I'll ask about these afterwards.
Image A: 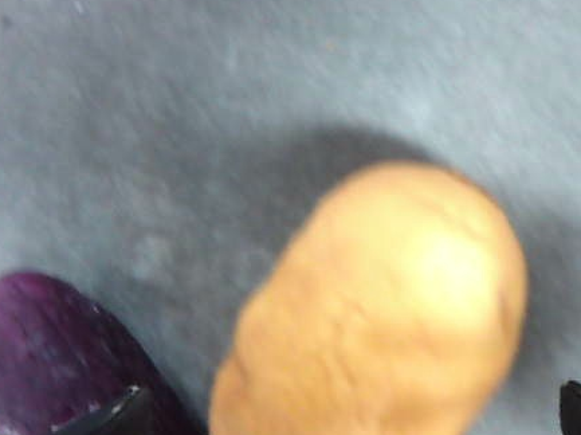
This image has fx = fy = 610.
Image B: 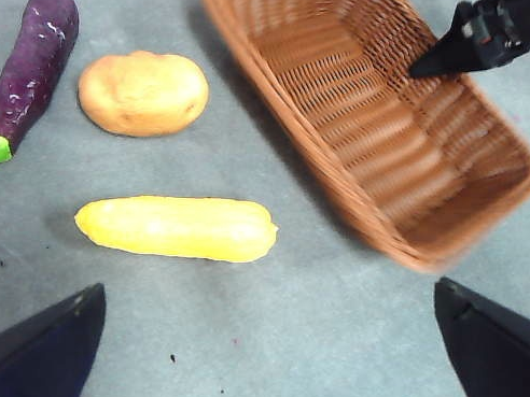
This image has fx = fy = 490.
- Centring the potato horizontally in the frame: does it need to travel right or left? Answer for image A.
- Left
